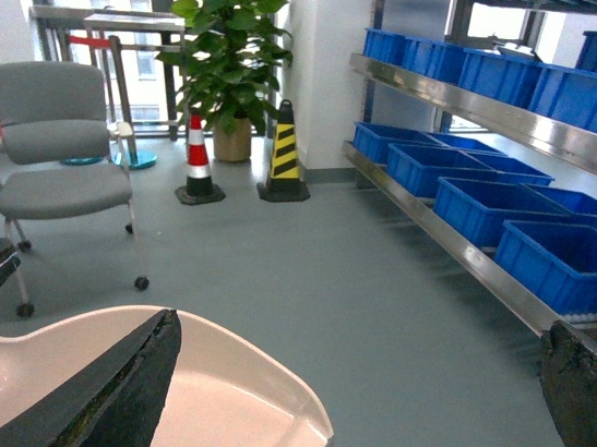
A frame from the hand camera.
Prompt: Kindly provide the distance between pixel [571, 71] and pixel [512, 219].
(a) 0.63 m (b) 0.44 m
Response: a

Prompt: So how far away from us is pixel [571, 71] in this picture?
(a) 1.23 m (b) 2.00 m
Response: a

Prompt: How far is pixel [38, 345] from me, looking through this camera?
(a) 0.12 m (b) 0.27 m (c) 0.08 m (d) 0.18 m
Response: b

